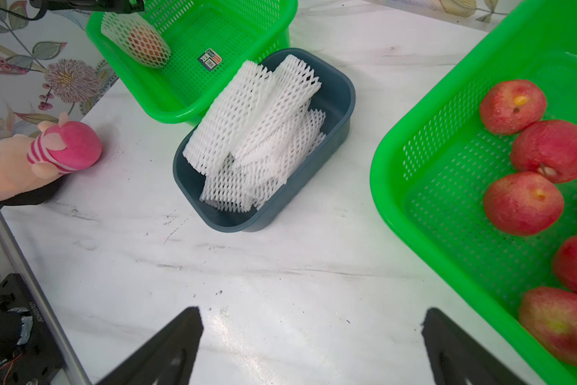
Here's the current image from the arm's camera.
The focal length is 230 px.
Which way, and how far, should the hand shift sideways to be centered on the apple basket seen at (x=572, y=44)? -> right: 0.329 metres
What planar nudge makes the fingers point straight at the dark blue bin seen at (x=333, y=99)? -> right: 0.030 metres, up: 0.054 metres
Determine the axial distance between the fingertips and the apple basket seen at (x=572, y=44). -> 0.279 metres
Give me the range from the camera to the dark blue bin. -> 0.342 metres
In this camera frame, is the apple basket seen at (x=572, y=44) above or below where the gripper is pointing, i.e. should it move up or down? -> up
